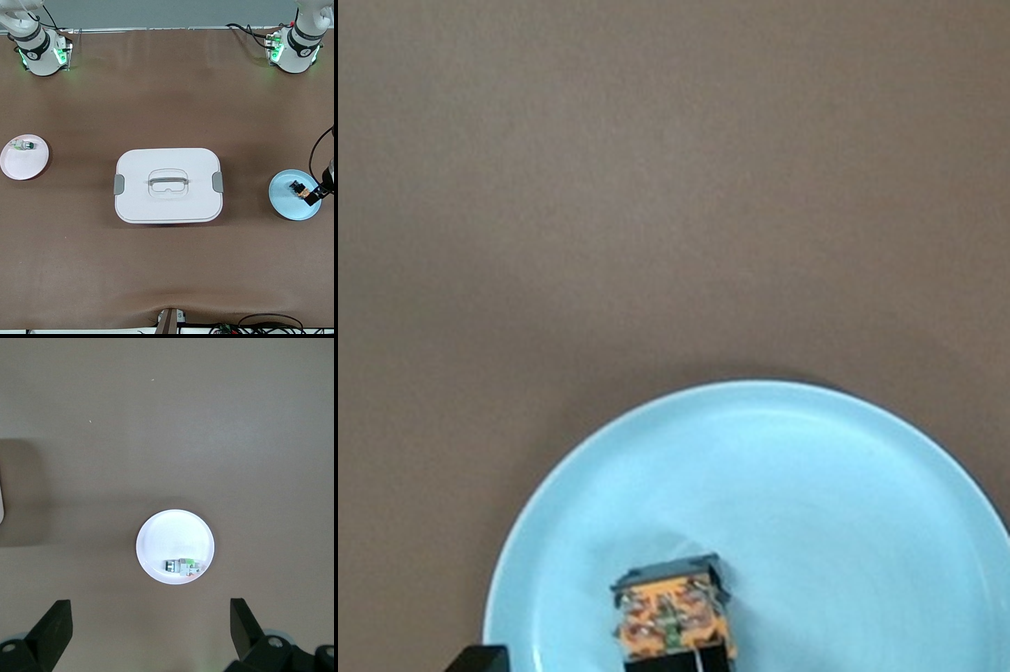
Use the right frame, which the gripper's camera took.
| the spot at (x=736, y=308) camera depth | 30cm. |
| depth at the plate at (x=877, y=562) | 29cm. |
| Euclidean distance the plate at (x=877, y=562) to the switch at (x=676, y=646) | 7cm. |
| camera depth of the switch at (x=676, y=646) | 27cm. |
